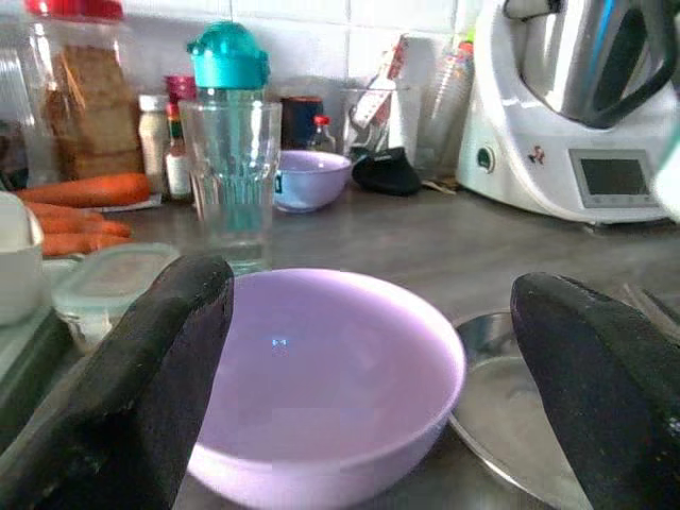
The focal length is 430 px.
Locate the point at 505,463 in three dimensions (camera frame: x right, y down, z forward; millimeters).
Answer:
(75, 98, 203)

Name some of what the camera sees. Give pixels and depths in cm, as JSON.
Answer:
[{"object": "bowl", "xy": [318, 372], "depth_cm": 24.2}]

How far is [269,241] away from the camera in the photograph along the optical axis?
41.0 cm

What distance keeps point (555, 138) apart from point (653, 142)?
15.4 cm

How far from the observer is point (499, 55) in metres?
0.60

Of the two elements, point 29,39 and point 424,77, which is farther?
point 424,77

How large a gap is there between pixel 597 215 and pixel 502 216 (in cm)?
11.6

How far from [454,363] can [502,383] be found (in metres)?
0.08

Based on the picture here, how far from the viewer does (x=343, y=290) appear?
26.1 cm

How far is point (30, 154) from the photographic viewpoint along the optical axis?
0.56m

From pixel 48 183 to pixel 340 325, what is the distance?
524 mm

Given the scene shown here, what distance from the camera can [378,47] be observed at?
71.9 centimetres

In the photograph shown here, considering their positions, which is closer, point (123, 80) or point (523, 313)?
point (523, 313)

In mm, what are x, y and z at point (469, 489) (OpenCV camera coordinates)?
(58, 108, 200)

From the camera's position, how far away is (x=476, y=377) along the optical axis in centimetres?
25.8

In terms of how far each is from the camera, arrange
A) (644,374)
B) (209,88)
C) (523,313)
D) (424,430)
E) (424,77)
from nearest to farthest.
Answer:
1. (644,374)
2. (523,313)
3. (424,430)
4. (209,88)
5. (424,77)

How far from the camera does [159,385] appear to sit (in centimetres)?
6.2

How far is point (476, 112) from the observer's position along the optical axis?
25.16 inches
